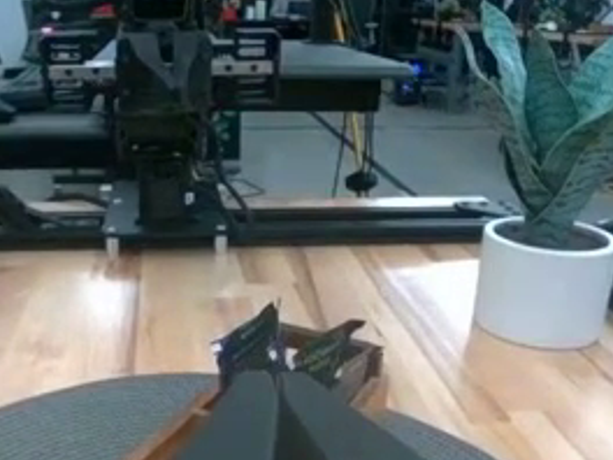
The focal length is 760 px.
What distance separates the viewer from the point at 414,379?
1.681ft

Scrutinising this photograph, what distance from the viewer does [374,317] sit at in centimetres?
61.2

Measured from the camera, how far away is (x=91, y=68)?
56.4cm

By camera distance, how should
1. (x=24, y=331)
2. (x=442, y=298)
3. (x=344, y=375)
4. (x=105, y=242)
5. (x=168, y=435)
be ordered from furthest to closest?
(x=105, y=242) > (x=442, y=298) > (x=24, y=331) > (x=344, y=375) > (x=168, y=435)

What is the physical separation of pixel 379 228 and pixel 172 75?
32.1cm

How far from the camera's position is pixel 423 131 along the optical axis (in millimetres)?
5345

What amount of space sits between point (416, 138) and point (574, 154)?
4.712m

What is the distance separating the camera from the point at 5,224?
72.0 centimetres

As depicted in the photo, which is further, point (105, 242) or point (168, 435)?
point (105, 242)

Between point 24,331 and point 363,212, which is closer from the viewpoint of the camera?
point 24,331

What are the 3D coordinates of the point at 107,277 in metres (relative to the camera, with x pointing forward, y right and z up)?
(0.661, -0.179, -0.043)

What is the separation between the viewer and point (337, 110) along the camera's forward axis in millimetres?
1111

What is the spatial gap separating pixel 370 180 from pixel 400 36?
162.20 inches

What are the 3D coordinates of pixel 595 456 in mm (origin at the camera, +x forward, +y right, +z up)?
(438, 160, -128)

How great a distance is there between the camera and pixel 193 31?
55.7cm

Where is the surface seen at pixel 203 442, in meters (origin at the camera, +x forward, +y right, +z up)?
(0.078, -0.011, -0.023)

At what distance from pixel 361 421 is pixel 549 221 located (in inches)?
20.20

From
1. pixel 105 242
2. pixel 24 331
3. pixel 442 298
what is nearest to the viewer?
pixel 24 331

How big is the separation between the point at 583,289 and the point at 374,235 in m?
0.265

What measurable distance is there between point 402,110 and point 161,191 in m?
5.192

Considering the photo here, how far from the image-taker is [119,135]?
71.8cm

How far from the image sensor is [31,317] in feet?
1.885

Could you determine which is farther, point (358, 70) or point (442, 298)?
point (358, 70)
